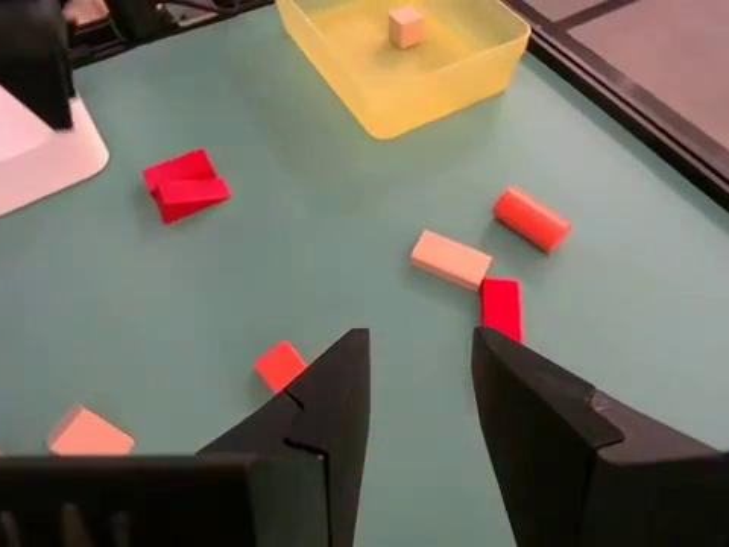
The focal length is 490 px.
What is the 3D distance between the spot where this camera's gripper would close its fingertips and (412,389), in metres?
0.262

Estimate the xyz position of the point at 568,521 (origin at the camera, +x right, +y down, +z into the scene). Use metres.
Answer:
(0.027, 0.033, 0.065)

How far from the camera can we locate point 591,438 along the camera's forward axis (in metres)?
0.060

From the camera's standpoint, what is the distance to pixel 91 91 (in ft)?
1.809

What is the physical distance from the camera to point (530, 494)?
0.076m

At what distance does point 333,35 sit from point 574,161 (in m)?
0.318

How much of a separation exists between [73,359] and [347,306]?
213 mm

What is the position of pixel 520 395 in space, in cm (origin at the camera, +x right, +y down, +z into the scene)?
(2.5, 2.0, 7.9)

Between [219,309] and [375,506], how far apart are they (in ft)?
0.632

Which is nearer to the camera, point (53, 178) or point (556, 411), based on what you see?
point (556, 411)

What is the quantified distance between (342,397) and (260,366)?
0.987ft

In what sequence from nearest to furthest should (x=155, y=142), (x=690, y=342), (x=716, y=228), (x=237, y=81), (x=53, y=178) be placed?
(x=690, y=342) → (x=716, y=228) → (x=53, y=178) → (x=155, y=142) → (x=237, y=81)

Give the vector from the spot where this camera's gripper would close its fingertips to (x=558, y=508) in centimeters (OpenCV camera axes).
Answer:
(1.2, 1.5, -4.1)

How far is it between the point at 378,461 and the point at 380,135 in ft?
0.997

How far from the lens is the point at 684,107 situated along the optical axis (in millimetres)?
1780

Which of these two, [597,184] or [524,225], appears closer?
[524,225]

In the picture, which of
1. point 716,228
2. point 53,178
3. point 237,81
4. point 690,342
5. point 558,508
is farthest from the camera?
point 237,81

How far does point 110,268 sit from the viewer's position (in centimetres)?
42.9

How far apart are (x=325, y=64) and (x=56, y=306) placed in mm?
340

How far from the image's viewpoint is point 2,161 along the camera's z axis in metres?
0.424

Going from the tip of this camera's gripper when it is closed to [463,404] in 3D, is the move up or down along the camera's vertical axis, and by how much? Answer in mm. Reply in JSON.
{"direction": "down", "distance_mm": 77}

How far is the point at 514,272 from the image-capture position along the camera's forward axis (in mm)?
408

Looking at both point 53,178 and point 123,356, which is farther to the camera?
point 53,178

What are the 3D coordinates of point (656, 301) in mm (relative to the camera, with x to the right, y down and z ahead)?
(235, 23, 386)

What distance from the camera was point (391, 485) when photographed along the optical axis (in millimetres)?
329

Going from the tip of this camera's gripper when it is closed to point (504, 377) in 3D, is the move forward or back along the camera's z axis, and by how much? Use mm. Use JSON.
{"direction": "back", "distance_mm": 24}

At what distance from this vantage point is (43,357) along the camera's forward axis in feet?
1.278
